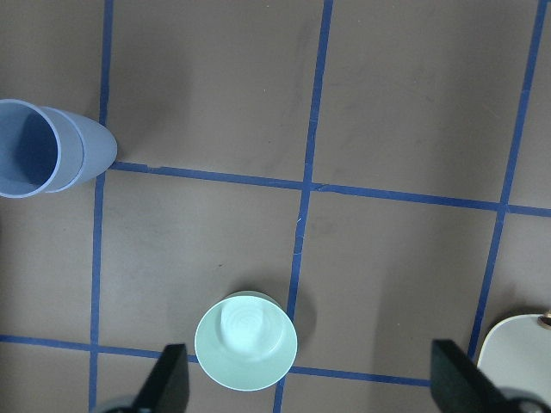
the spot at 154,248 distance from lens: 494 mm
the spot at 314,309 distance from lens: 506 mm
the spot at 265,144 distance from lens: 471 mm
